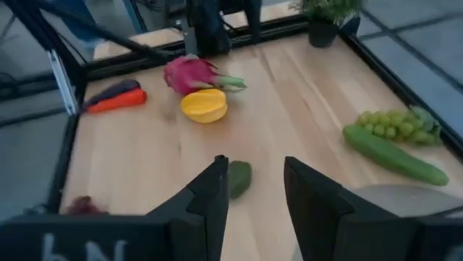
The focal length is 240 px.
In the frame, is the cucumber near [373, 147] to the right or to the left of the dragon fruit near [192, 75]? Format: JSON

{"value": "right"}

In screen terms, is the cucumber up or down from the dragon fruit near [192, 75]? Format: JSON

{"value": "down"}

